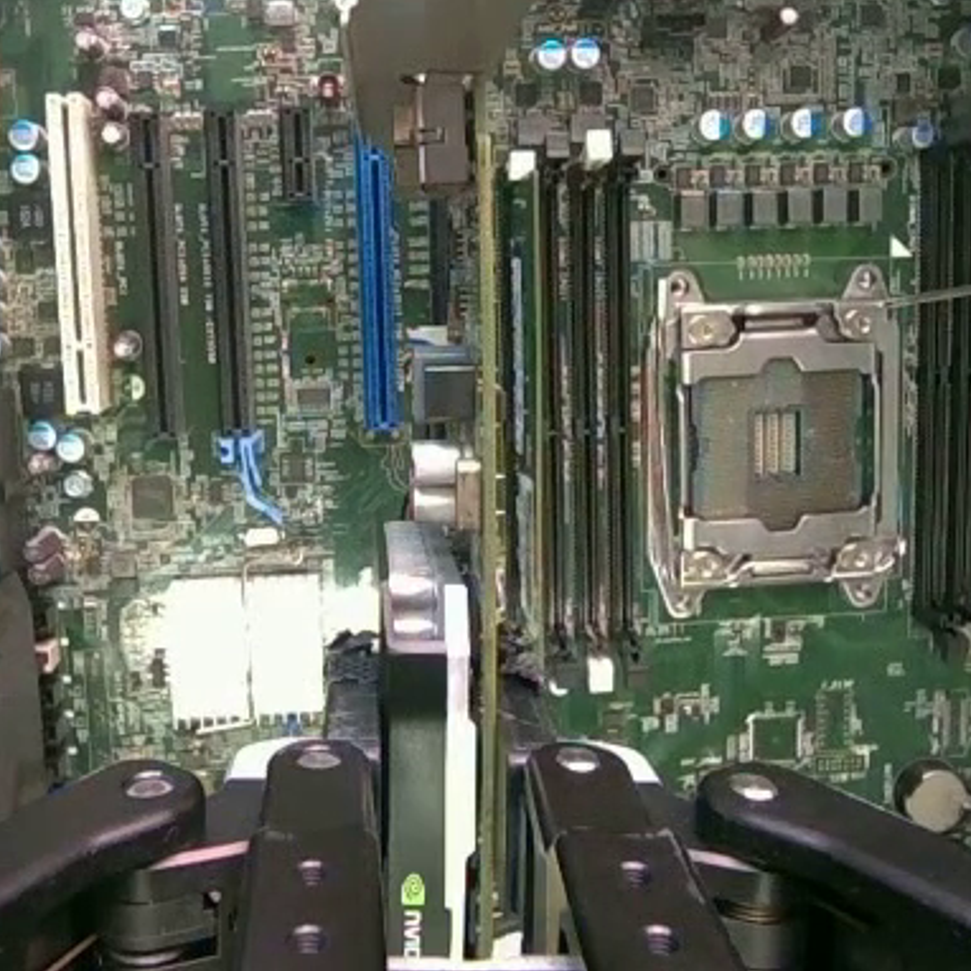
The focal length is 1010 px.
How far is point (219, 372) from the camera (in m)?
0.284
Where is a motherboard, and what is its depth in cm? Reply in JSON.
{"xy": [753, 146], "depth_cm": 28.5}
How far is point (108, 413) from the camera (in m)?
0.283
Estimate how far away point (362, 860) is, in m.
0.086
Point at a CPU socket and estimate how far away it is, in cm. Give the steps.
Position in the image: (771, 395)
Endpoints: (770, 303), (777, 582)
Size in the image = √((777 − 770)² + (582 − 303)²) = 279 px
Physical size ≈ 8.3 cm
Depth = focal length × physical size ÷ size in the image = 1010 × 8.3 ÷ 279 = 30.0 cm
